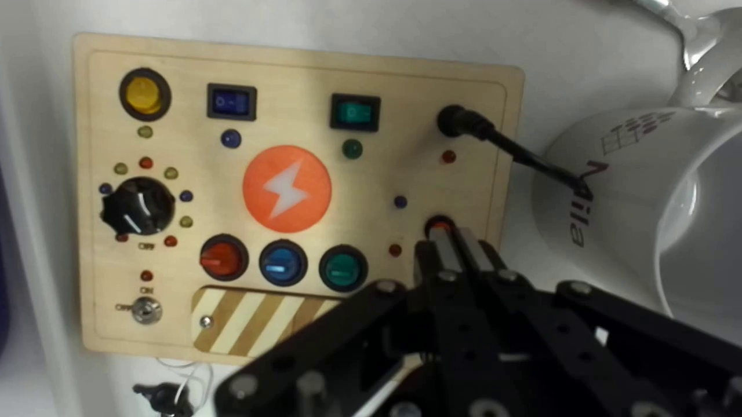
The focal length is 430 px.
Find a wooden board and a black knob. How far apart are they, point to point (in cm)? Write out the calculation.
Wooden board: at (457, 190), depth ≈ 18.8 cm
Black knob: at (137, 213), depth ≈ 18.1 cm
Difference across the image ≈ 13.7 cm
Depth difference = 18.8 - 18.1 = 0.7 cm
Total distance = √(difference across the image² + depth difference²) = √(13.7² + 0.7²) = 13.7 cm
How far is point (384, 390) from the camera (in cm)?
21.5
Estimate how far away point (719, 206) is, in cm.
18.9
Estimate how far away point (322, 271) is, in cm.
19.6
